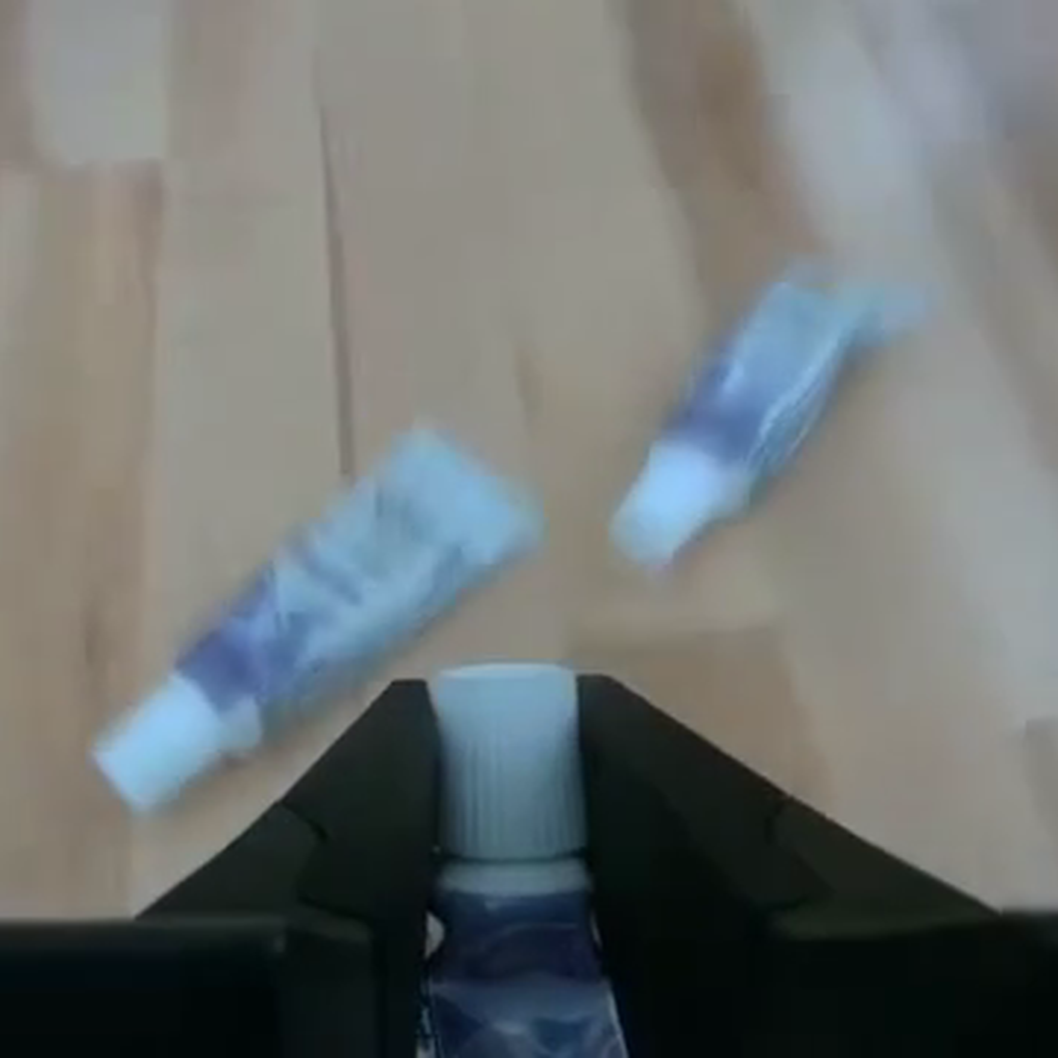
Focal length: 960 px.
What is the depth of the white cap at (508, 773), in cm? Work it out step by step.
True size ≈ 1.9 cm
Opposite edges: (502, 664), (513, 861)
Apparent size = √((513 - 502)² + (861 - 664)²) = 197 px
Distance = focal length × true size / apparent size = 960 × 1.9 / 197 = 9.3 cm
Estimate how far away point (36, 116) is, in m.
0.269
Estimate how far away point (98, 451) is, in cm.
21.8
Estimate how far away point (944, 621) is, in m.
0.204
